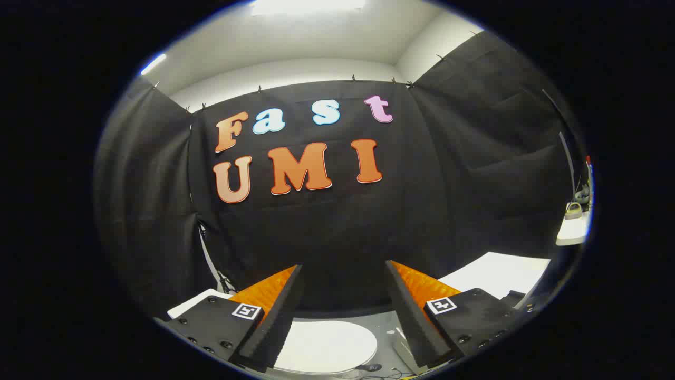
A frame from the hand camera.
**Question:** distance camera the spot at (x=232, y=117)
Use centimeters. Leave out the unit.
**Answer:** 118.2

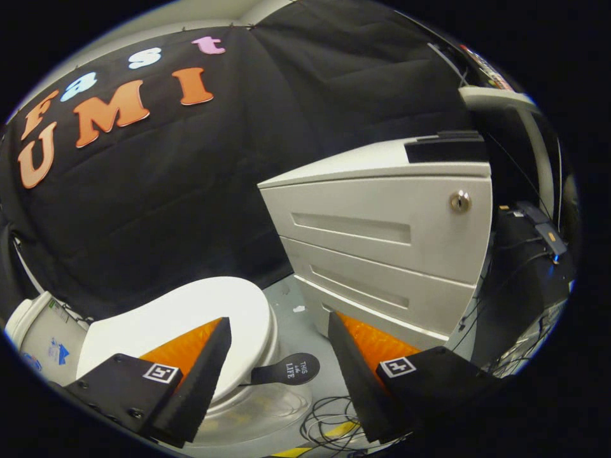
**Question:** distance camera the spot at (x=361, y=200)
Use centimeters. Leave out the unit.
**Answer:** 24.9

